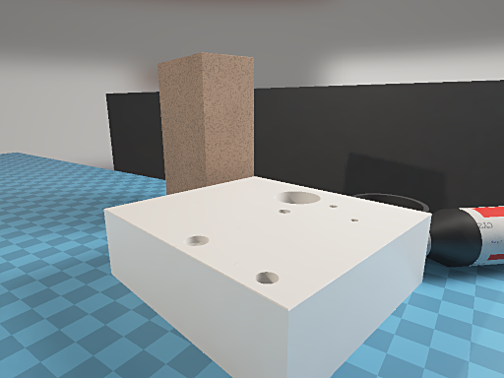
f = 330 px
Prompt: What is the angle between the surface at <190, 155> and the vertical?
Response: 0 degrees

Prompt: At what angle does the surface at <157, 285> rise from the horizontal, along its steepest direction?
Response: 90 degrees

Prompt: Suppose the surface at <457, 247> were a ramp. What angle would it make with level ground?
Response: 88 degrees

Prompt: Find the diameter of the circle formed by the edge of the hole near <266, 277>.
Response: 0.5 inches

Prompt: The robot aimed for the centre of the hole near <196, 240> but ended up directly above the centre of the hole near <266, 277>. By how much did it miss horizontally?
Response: 2.4 inches

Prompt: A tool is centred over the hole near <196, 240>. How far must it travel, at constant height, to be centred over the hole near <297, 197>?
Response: 4.8 inches

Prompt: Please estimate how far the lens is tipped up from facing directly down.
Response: 76 degrees

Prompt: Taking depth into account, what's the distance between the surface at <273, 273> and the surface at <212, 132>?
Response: 8.8 inches

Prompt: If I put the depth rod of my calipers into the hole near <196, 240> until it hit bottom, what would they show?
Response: 0.2 inches

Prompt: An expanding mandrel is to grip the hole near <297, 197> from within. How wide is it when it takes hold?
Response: 1.6 inches

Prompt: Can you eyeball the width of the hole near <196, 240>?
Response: 0.6 inches

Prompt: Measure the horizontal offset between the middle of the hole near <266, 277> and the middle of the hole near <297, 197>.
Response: 5.7 inches

